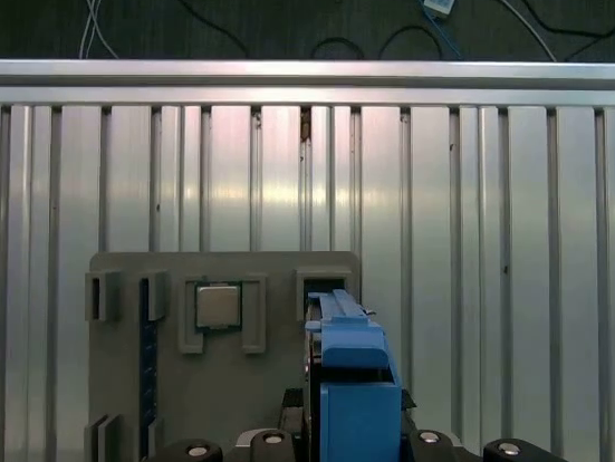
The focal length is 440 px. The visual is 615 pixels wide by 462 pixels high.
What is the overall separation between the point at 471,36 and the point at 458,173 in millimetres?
1043

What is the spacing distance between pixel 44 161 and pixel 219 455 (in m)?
0.331

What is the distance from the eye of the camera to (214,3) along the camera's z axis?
3.998 ft

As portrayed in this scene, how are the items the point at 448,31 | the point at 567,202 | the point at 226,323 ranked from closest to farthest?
the point at 226,323, the point at 567,202, the point at 448,31

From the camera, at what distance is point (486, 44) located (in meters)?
1.216

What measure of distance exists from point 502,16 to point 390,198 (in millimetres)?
1142

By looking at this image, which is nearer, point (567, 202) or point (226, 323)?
point (226, 323)

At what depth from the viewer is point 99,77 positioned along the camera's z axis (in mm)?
358

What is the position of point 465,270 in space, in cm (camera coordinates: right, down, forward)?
(12.7, 3.2, 35.1)

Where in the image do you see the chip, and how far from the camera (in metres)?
[219,306], 0.331 metres

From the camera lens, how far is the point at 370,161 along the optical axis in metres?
0.355

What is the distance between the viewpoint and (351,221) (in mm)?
354

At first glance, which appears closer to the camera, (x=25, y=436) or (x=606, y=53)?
(x=25, y=436)

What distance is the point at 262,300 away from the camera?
1.093 feet

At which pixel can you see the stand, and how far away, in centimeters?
(115, 411), 33.5 centimeters

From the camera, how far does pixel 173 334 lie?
33.9 cm

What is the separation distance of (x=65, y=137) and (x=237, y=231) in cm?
15.8

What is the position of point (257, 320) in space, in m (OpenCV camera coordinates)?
(-0.038, 0.068, 0.333)

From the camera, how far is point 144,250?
1.152ft
